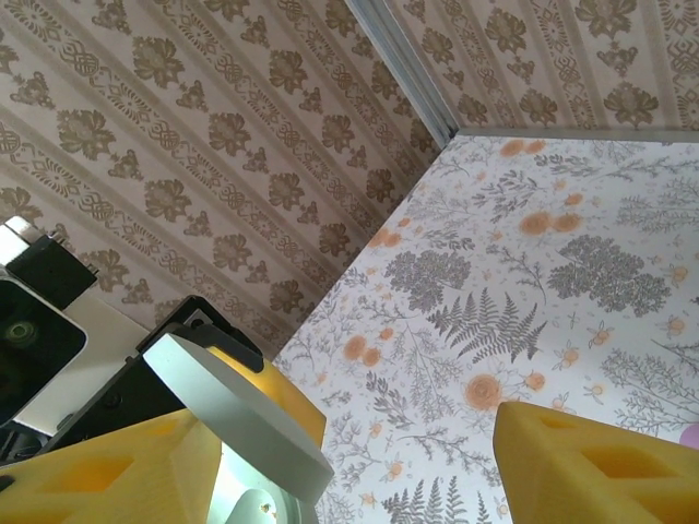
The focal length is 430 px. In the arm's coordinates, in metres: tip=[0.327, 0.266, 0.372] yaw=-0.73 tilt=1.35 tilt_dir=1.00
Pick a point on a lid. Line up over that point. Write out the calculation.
Lid: pixel (235, 421)
Spot straight below the gripper: below the image
Offset right in the image ≈ -0.015 m
Offset up in the image ≈ -0.004 m
Image right, in the arm's axes = (cos(yaw), sin(yaw)) = (cos(-0.73), sin(-0.73)) = (0.745, -0.667)
Image up, in the arm's axes = (-sin(yaw), cos(yaw)) = (0.667, 0.745)
Move = offset right × image right + offset up × image up = -0.015 × (0.745, -0.667) + (-0.004) × (0.667, 0.745) = (-0.014, 0.007) m
Goal = tip + move = (0.327, 0.266) + (-0.014, 0.007) = (0.313, 0.273) m
Distance to move = √((-0.014)² + 0.007²) = 0.016 m
Lined up to begin with (within 0.02 m)? 0.016 < 0.02, so yes
